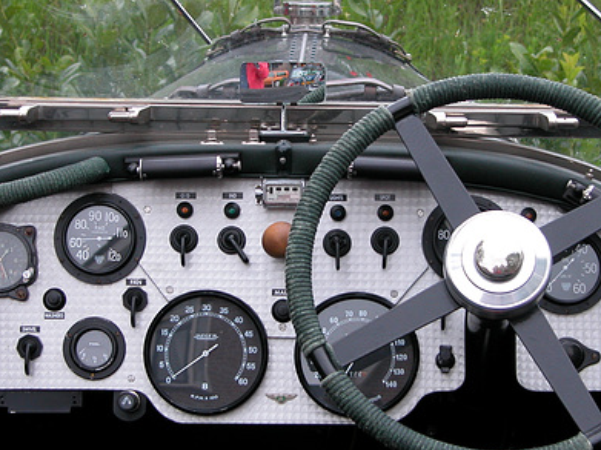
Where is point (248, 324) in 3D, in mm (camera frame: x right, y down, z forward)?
(-141, 269, 3112)

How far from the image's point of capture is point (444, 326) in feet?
10.1

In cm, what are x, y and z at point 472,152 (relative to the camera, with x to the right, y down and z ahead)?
(46, -19, 306)

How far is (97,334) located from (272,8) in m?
1.06

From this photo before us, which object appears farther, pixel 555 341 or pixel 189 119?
pixel 189 119

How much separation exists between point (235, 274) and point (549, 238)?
0.98 meters

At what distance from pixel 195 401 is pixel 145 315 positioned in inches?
10.5

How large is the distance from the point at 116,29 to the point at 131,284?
0.76 m

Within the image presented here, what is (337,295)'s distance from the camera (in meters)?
3.08

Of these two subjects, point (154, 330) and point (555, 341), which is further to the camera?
point (154, 330)

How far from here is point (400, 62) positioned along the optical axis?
11.2 feet

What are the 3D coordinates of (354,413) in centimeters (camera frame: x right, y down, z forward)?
(11, 38, 234)

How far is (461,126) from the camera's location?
3160 millimetres

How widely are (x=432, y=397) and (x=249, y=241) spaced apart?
2.52 feet

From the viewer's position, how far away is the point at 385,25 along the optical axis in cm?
350

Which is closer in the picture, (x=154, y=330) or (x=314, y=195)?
(x=314, y=195)

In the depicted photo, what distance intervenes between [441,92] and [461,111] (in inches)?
28.1

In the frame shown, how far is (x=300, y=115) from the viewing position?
10.6 feet

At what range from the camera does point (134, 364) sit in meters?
3.10

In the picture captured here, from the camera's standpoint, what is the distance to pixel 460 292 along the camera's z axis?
2349 mm

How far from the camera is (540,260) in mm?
2338
